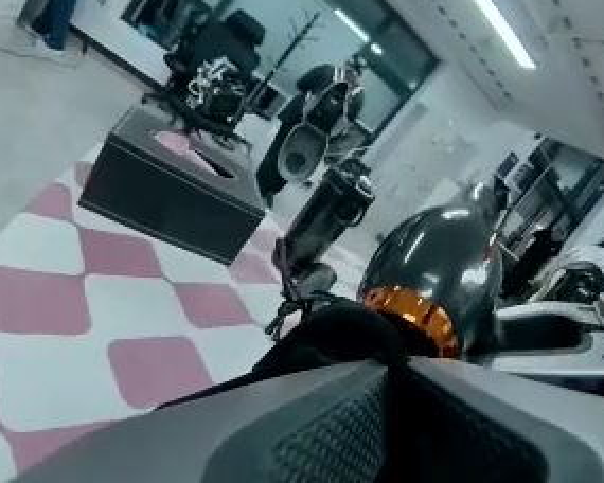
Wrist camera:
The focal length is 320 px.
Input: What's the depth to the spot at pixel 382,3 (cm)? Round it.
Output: 333
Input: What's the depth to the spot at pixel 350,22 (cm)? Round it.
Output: 341
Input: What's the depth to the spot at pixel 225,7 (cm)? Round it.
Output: 321
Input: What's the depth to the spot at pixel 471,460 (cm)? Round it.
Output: 7
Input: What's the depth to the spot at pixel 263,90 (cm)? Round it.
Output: 364
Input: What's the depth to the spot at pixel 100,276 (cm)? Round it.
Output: 31
